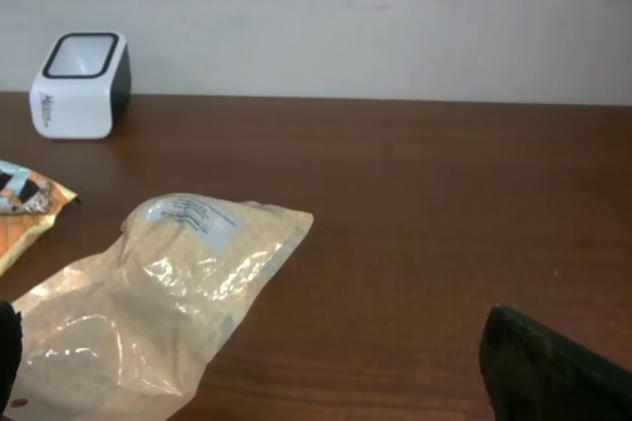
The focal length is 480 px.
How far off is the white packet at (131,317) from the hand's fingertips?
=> 19.2 centimetres
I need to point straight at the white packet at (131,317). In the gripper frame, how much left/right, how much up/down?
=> left by 6.6 centimetres, then down by 12.3 centimetres
